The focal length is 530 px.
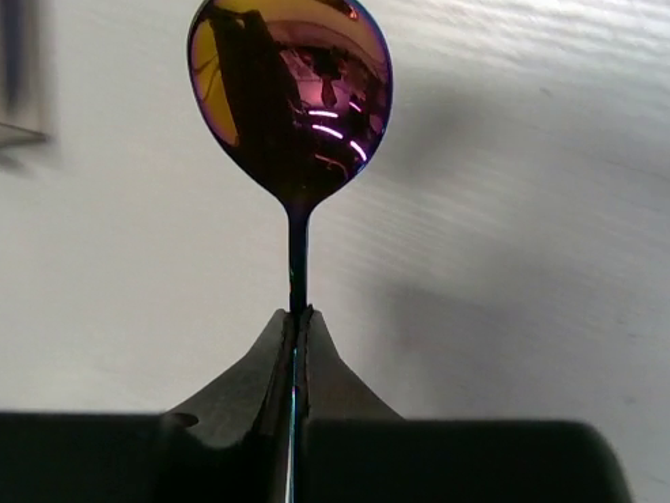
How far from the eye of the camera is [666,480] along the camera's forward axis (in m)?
0.182

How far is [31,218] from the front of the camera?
0.877 ft

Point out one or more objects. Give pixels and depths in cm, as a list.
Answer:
- pink-red spoon (291,79): 10.2 cm

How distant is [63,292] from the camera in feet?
0.901

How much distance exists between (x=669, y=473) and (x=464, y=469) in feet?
0.637

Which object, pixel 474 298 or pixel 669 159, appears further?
pixel 474 298

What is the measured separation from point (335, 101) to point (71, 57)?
0.583 ft

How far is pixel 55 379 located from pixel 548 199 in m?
0.278

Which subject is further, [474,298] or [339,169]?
[474,298]

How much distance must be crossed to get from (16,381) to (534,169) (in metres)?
0.313

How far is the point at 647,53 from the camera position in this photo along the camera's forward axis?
0.150m

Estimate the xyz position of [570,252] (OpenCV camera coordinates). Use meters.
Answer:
(0.076, 0.000, 0.173)

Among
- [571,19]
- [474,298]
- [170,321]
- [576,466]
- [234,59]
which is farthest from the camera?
[170,321]

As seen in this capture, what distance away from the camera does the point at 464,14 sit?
165 mm

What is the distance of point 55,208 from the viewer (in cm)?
25.9

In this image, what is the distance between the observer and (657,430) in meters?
0.179

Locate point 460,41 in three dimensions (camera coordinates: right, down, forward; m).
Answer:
(0.039, -0.065, 0.168)

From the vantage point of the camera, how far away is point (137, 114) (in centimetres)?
22.3
